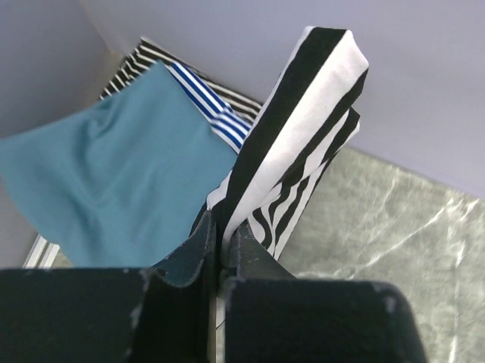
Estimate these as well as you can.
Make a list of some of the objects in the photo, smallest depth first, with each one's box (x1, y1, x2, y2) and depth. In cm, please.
- teal cloth: [0, 64, 236, 267], 27.0 cm
- blue and white striped cloth: [166, 62, 252, 154], 31.1 cm

